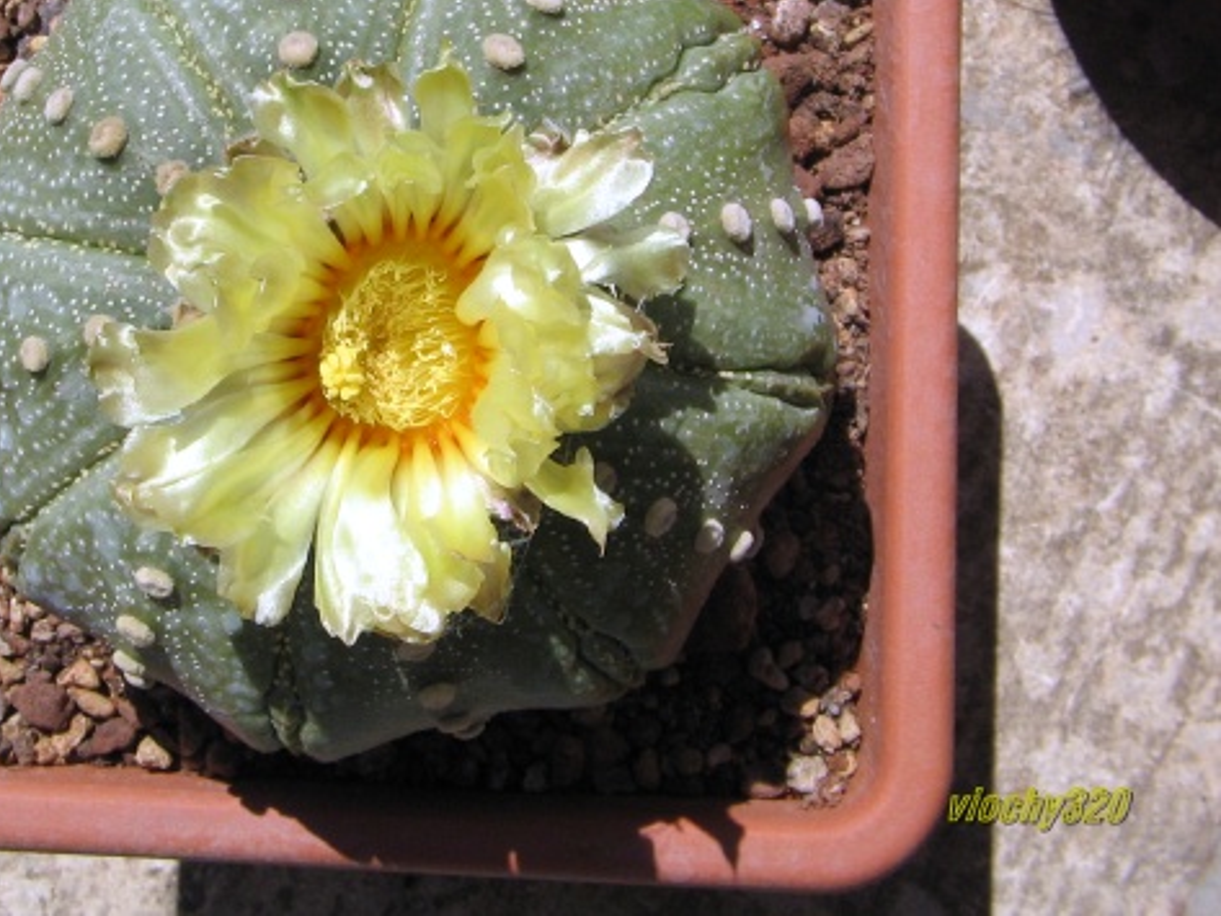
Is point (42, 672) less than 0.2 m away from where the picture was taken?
No.
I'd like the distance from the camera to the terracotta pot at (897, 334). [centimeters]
About 29.6 cm.
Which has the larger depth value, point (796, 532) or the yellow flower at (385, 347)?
Point (796, 532).
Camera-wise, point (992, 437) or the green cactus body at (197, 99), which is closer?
The green cactus body at (197, 99).
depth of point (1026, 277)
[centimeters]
About 36.5 cm.
